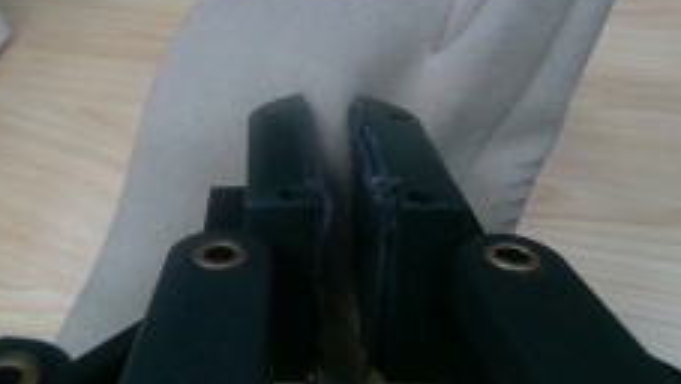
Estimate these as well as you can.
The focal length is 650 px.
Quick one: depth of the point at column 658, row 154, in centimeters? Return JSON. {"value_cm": 28.1}
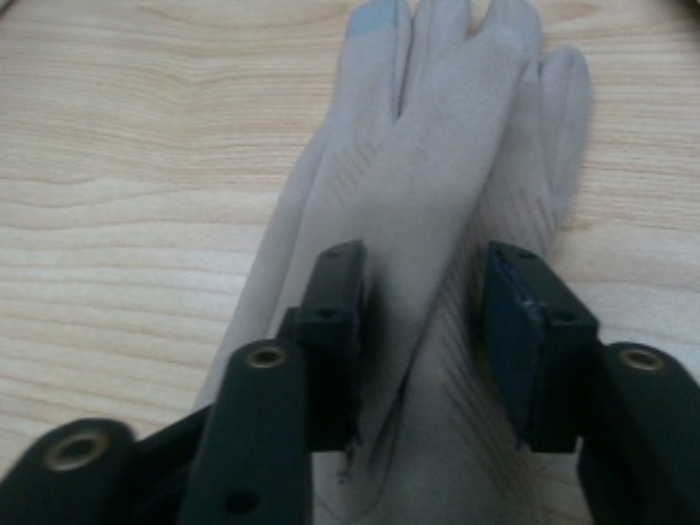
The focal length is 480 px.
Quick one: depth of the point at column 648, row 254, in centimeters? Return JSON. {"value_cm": 11.4}
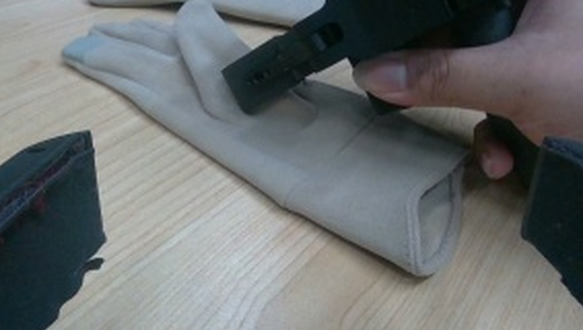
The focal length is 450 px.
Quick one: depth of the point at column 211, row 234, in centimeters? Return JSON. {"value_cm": 17.1}
